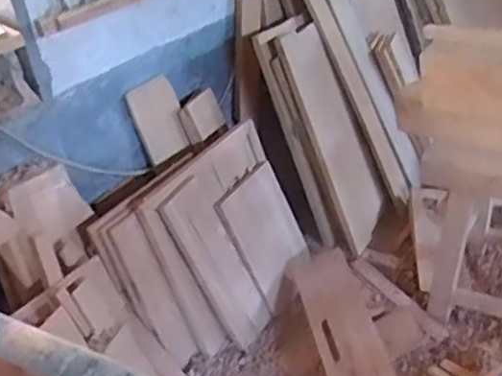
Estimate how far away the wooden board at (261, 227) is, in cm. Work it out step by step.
Edge pixels: (218, 203), (274, 309)
Real size ≈ 34.2 cm
Size in pixels = √((274 - 218)² + (309 - 203)²) = 120 px
Focal length ≈ 660 px
Depth = focal length × real size / size in pixels = 660 × 34.2 / 120 = 188.1 cm
